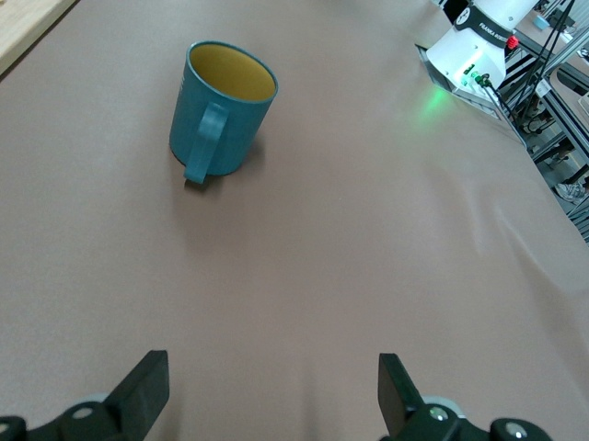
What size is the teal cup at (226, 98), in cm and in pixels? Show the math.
True span ≈ 11.7 cm
Edge pixels: (210, 174), (237, 47)
Apparent span = √((237 - 210)² + (174 - 47)²) = 130 px
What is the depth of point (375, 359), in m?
0.31
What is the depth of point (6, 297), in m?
0.22
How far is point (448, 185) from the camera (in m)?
0.56
